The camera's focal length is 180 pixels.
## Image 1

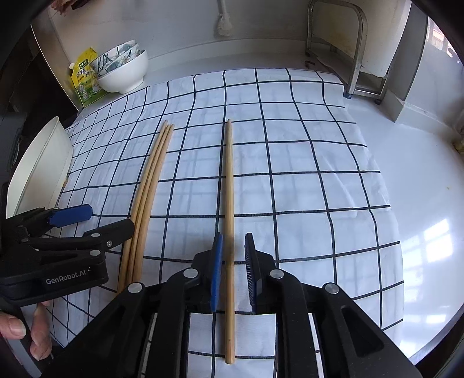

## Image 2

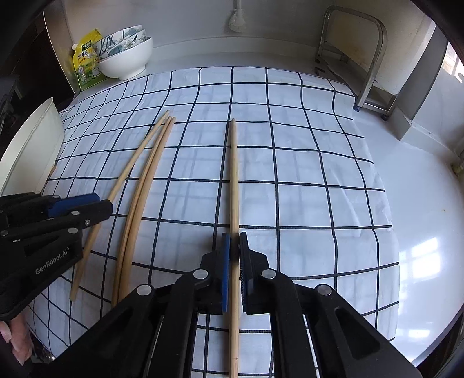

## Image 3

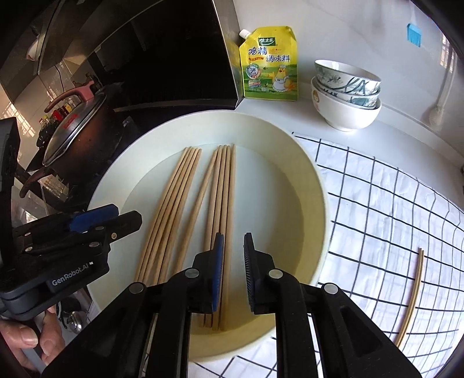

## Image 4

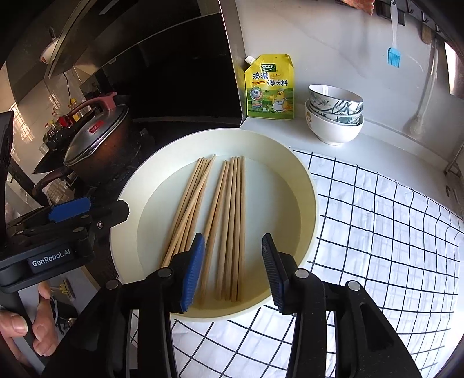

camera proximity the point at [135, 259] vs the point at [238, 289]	the point at [238, 289]
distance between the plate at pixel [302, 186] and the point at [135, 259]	269 millimetres
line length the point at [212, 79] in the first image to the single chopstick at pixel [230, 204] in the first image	198 millimetres
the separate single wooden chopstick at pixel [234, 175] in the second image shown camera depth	152 millimetres
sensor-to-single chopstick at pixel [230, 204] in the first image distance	151 millimetres
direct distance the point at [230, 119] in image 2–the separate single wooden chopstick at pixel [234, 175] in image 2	78 millimetres
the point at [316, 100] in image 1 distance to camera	207 millimetres
